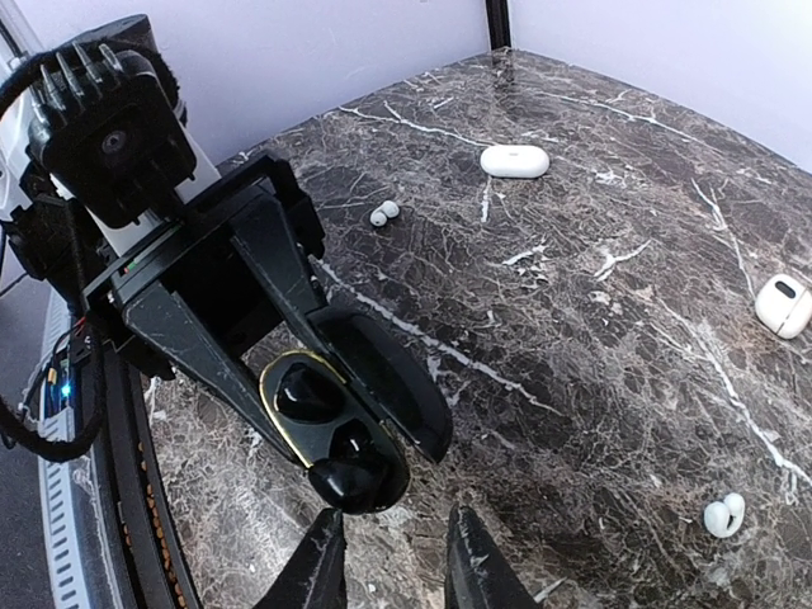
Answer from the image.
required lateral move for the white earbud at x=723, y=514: right
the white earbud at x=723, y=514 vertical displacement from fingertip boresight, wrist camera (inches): 3.3 down
